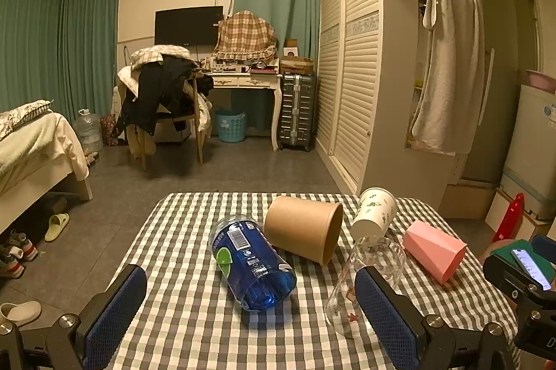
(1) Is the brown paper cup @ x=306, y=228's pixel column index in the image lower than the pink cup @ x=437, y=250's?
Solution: yes
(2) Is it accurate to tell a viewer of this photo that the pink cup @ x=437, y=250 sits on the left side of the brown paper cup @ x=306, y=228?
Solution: no
